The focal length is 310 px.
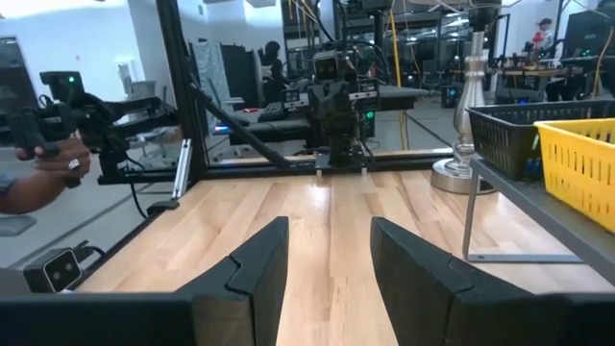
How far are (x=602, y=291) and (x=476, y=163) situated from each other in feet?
0.579

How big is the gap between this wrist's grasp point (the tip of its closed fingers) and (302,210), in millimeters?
457

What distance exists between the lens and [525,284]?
334 millimetres

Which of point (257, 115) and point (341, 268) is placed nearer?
point (341, 268)

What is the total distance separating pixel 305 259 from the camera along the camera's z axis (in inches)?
16.51

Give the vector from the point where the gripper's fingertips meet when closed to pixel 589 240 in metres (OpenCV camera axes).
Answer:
(0.159, 0.021, 0.075)

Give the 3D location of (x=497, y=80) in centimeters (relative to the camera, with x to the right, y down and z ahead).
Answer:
(209.3, -103.0, 336.6)

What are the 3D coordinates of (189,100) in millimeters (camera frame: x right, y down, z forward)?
(-276, -179, 748)

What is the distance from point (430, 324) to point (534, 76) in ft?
13.538

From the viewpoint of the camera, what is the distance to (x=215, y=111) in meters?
0.745

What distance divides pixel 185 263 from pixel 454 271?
42.9 centimetres

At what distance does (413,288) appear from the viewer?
7.5 centimetres

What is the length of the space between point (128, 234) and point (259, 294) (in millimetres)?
561

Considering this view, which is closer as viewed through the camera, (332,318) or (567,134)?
(567,134)

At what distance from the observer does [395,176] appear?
2.244 feet

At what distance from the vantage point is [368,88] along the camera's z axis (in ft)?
1.855

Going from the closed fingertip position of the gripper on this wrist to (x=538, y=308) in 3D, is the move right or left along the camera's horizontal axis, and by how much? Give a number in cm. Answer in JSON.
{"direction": "right", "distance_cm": 2.1}

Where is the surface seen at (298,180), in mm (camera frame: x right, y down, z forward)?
(-15, 12, 716)

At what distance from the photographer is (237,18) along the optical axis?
3.422m

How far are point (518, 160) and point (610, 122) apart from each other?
68mm

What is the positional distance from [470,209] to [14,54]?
4.205m

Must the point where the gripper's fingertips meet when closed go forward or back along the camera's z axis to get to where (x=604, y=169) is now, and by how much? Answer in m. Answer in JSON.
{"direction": "forward", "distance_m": 0.077}

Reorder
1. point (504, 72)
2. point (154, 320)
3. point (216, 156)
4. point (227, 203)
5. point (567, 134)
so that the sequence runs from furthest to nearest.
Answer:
point (504, 72) > point (216, 156) > point (227, 203) > point (567, 134) > point (154, 320)

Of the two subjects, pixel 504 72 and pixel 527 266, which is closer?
pixel 527 266

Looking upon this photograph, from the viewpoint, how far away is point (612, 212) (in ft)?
0.614

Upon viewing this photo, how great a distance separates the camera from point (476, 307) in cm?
5.4

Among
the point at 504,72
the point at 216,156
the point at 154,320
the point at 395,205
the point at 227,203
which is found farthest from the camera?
the point at 504,72
